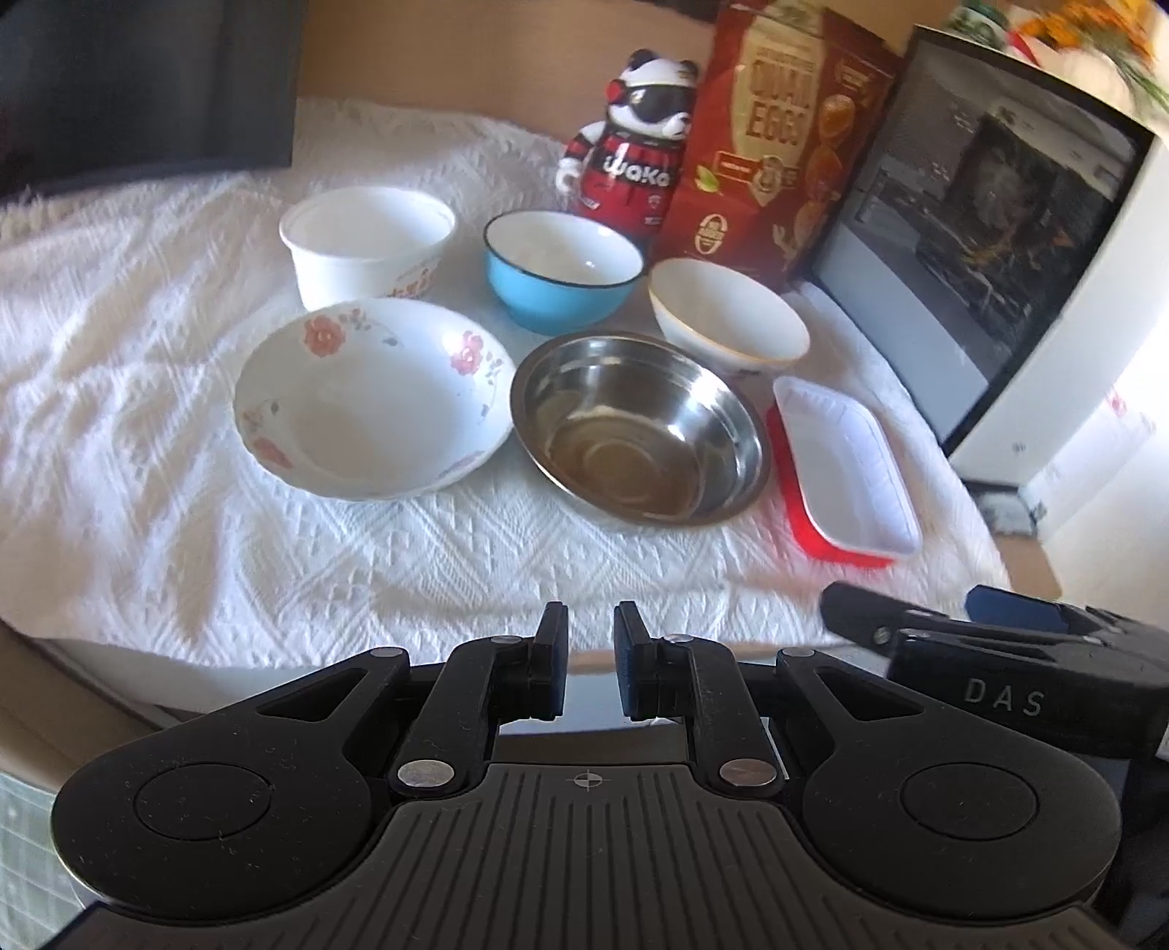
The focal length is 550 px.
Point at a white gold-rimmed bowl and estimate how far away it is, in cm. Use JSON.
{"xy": [728, 313], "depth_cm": 49.2}
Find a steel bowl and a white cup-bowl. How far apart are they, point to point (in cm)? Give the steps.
Steel bowl: pixel (640, 427), depth ≈ 40.6 cm
White cup-bowl: pixel (365, 245), depth ≈ 44.6 cm
Offset across the image ≈ 30.3 cm
Depth offset = 44.6 - 40.6 = 4.0 cm
Total distance = sqrt(offset across the image^2 + depth offset^2) = sqrt(30.3^2 + 4.0^2) = 30.6 cm
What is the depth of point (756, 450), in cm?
35.2
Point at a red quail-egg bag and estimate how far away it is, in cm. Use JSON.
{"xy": [781, 131], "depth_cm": 43.5}
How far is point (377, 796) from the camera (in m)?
0.05
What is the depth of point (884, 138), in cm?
49.6
